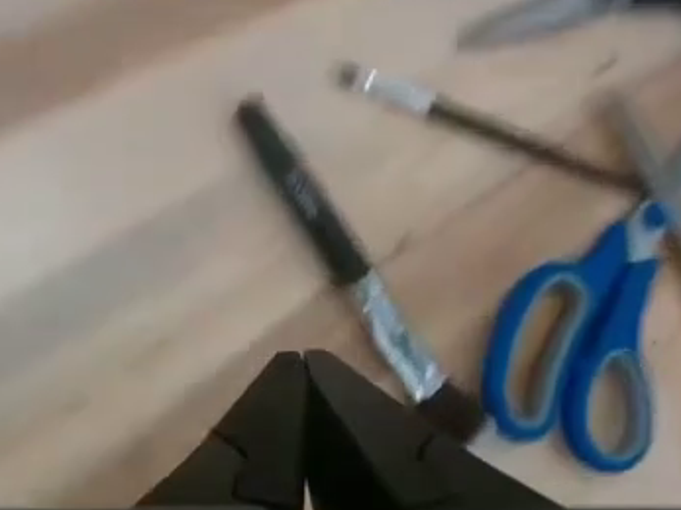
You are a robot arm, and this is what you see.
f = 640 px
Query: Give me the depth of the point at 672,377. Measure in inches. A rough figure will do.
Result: about 12 inches
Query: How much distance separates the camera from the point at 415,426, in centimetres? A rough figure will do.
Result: about 8 centimetres
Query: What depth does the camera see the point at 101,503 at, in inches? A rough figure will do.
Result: about 7 inches
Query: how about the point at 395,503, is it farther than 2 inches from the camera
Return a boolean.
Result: true
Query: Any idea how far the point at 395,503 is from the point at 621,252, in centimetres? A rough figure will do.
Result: about 25 centimetres
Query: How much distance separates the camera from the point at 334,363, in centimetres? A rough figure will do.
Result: about 10 centimetres
